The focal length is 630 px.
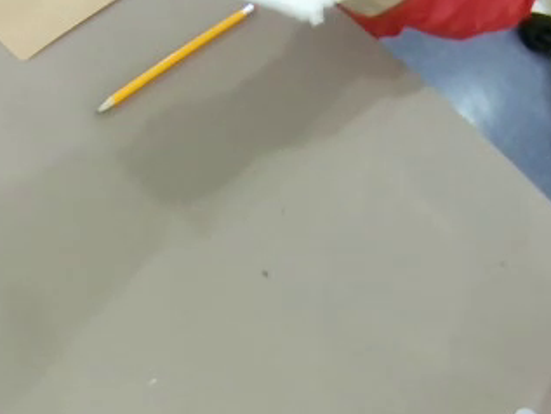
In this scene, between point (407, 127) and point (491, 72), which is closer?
point (407, 127)

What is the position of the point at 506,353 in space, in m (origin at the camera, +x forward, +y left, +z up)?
(0.481, -0.190, -0.117)

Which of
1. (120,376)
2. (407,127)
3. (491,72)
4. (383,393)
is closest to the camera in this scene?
(120,376)

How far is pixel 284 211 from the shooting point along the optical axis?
0.48 meters

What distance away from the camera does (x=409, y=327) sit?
1.536 feet

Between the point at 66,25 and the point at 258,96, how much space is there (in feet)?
0.57

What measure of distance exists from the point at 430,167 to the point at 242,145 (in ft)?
0.54

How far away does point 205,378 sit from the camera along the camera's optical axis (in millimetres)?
414

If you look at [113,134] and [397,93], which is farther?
[397,93]

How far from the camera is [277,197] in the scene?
0.48 metres

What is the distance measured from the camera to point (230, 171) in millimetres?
484

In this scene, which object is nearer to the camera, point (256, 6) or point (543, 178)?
point (256, 6)

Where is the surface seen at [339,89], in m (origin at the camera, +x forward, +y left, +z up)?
(0.544, -0.056, 0.103)

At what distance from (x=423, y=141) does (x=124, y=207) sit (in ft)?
0.87

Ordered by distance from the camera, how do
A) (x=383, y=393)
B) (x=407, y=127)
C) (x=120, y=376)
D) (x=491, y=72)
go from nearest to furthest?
(x=120, y=376)
(x=383, y=393)
(x=407, y=127)
(x=491, y=72)

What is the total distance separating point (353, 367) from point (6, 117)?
325 mm

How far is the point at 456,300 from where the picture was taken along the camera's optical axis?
0.49m

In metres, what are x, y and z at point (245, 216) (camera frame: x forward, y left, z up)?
(0.471, 0.022, -0.007)

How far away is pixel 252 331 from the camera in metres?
0.44

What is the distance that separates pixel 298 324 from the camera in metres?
0.45

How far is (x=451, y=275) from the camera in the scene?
0.50 meters

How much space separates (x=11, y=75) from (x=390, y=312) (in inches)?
13.91

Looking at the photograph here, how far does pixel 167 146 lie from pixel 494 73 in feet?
5.38
